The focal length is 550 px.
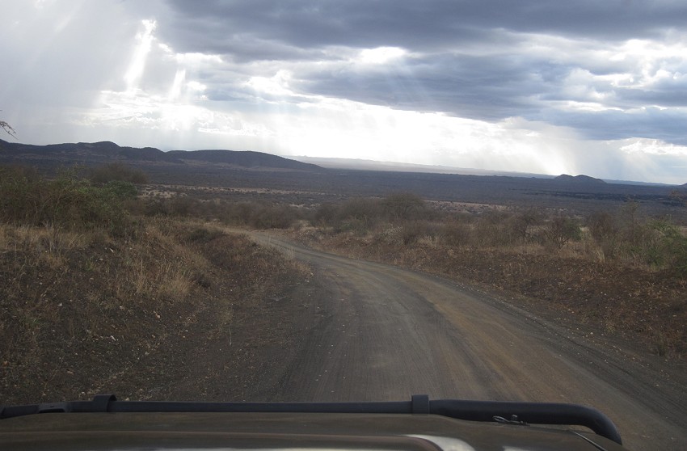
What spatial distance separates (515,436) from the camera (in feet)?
7.94

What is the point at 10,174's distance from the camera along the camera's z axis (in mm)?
12164

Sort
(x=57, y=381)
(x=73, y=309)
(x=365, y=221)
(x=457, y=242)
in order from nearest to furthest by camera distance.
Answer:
(x=57, y=381), (x=73, y=309), (x=457, y=242), (x=365, y=221)

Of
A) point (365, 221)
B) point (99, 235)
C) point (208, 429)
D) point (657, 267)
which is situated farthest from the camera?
point (365, 221)

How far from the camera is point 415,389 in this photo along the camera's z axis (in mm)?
6484

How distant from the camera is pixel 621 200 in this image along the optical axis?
79375 millimetres

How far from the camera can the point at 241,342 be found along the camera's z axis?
28.8ft

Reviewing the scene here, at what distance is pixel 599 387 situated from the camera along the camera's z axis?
682 centimetres

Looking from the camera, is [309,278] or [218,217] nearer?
[309,278]

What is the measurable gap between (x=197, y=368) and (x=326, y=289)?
712 cm

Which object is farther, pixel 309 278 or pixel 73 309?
pixel 309 278

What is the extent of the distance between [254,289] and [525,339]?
6.73 m

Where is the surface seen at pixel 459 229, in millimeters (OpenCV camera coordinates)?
(5510, 173, 26219)

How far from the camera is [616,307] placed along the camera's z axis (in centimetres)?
1176

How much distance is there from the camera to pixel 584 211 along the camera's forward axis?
2267 inches

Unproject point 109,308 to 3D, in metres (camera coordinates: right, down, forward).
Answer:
(-3.62, 1.28, 8.53)

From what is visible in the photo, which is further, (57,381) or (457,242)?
(457,242)

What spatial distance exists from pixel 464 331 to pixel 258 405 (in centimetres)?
730

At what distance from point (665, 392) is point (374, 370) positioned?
11.8 ft

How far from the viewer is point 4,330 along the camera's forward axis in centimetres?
664

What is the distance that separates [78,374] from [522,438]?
19.0 ft

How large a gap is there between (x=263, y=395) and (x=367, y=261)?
55.2 ft

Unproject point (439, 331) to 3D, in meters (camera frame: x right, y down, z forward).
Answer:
(1.68, 1.87, 9.70)
